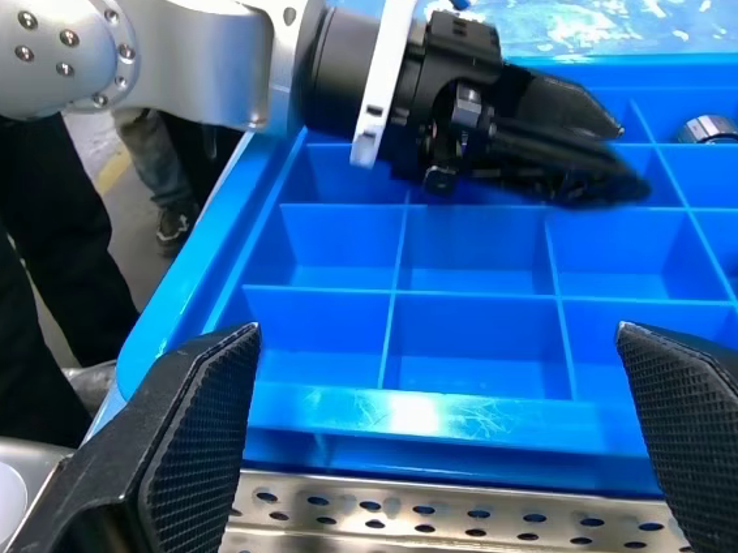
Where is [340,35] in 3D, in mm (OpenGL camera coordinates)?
(-10, 87, -186)

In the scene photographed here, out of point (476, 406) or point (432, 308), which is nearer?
point (476, 406)

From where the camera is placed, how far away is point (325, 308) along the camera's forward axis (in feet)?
0.613

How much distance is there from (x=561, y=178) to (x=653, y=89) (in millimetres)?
98

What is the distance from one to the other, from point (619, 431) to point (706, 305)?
0.235 feet

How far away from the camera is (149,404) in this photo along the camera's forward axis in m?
0.070

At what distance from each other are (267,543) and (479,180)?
5.95 inches

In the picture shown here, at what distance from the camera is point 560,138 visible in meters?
0.187

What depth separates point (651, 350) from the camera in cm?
8.9

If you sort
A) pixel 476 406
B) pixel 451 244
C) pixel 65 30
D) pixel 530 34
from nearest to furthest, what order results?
pixel 476 406
pixel 65 30
pixel 451 244
pixel 530 34

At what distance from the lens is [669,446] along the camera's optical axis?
0.271ft

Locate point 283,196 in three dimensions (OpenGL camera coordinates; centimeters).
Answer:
(-3.6, 3.4, -21.9)

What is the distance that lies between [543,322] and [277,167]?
4.97 inches

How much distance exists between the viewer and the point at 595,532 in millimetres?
149

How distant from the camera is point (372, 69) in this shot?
17.4cm

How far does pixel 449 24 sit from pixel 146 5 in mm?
101

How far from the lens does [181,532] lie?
0.065 meters

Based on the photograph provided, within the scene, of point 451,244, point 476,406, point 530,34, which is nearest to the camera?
point 476,406

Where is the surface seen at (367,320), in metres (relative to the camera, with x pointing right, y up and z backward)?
(-0.001, -0.016, -0.189)

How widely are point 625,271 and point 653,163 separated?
4.9cm

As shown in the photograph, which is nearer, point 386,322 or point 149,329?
point 149,329

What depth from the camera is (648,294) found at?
0.204m
